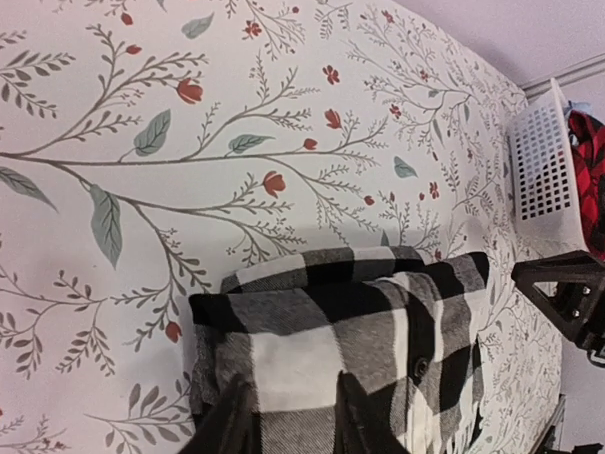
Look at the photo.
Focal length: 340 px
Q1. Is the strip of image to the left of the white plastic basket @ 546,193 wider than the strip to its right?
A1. Yes

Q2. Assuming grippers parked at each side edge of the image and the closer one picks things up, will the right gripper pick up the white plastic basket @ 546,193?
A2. Yes

